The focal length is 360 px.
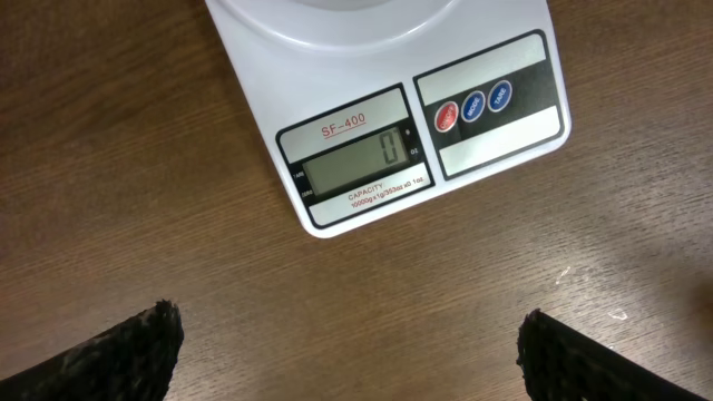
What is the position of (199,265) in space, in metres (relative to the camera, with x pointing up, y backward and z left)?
(-0.038, -0.211, 0.092)

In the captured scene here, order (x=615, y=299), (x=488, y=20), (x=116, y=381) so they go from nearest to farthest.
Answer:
(x=116, y=381)
(x=488, y=20)
(x=615, y=299)

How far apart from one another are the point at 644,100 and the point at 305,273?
0.219 metres

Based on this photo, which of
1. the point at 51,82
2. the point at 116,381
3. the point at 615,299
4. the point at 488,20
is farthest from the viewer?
the point at 615,299

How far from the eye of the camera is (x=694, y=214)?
0.704ft

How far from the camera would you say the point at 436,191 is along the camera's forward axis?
0.634 feet

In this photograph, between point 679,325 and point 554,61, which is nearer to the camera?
point 554,61

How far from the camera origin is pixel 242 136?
201 mm

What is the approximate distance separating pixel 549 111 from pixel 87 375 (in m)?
0.207

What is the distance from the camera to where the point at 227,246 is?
210mm

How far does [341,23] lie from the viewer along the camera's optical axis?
16.1 centimetres

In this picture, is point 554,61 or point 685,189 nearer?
point 554,61

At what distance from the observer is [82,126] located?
19.8cm

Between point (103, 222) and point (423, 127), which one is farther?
point (103, 222)

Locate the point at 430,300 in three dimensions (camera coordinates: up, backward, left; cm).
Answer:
(-6.0, -21.8, -4.4)

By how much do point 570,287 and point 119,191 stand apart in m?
0.272

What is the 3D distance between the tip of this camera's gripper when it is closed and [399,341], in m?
0.139

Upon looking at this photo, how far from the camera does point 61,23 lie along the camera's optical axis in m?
0.190

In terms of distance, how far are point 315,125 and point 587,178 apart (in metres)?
0.160

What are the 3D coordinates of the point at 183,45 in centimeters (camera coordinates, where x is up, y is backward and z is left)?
(8.4, -19.3, 9.3)

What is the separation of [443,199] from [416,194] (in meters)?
0.025

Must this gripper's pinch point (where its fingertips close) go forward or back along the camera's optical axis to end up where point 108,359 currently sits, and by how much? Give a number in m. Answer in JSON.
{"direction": "back", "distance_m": 0.024}

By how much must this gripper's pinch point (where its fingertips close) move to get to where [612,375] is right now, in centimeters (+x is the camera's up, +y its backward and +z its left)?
(0.1, 2.9, -4.8)

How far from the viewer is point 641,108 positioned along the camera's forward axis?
0.671 feet

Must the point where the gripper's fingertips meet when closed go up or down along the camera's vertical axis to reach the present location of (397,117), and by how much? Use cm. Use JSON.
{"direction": "up", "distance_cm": 7.6}

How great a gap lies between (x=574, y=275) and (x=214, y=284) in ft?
0.710

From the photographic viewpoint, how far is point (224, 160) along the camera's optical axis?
20.2cm
